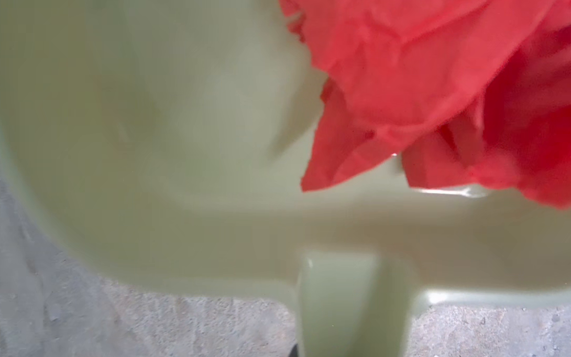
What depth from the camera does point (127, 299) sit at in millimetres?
322

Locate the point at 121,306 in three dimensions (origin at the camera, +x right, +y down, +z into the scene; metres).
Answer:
(-0.134, 0.099, 0.326)

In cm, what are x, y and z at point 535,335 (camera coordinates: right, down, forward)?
(16.5, 9.6, 21.3)

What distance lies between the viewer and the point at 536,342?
8.41 inches

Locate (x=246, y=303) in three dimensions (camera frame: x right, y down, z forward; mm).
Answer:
(-27, 90, 284)

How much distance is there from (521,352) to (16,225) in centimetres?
42.1

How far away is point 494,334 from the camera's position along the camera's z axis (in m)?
0.222

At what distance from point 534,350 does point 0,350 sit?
0.462 meters

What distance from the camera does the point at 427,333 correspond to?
0.781ft

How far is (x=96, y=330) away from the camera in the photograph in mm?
339

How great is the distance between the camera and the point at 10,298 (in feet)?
1.211

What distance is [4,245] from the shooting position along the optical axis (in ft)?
1.190

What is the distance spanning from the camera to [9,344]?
0.377 m

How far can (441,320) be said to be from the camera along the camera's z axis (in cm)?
23.3
